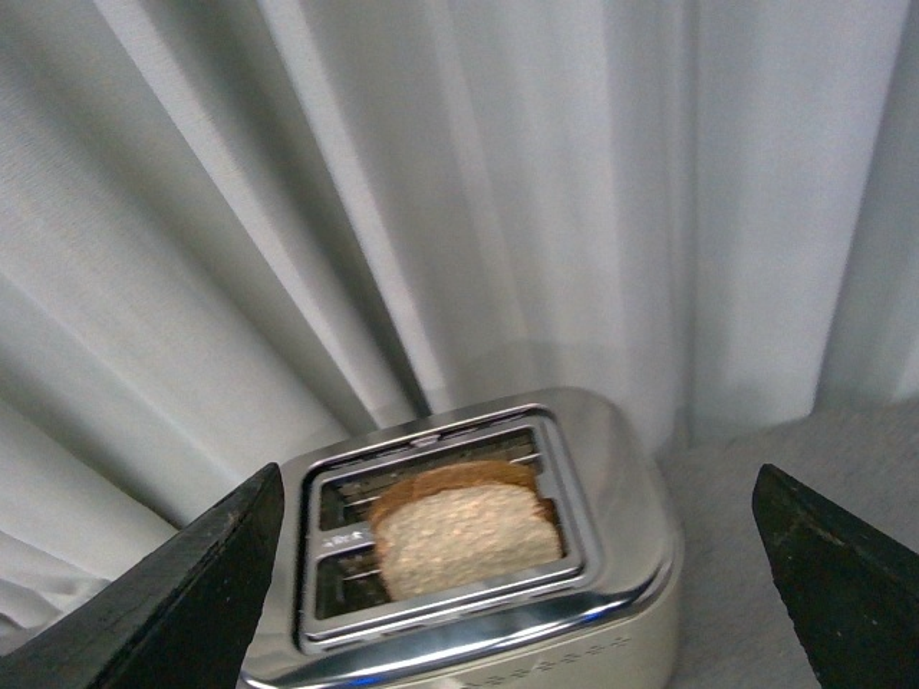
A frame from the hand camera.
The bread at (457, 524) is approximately 0.06m in width.
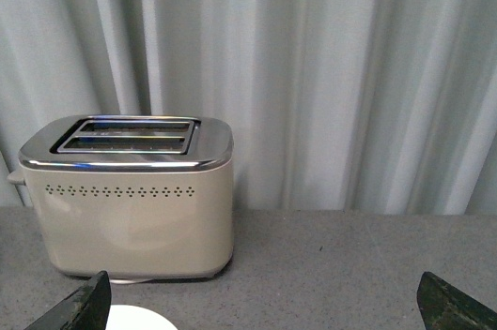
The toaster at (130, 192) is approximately 0.24m in width.
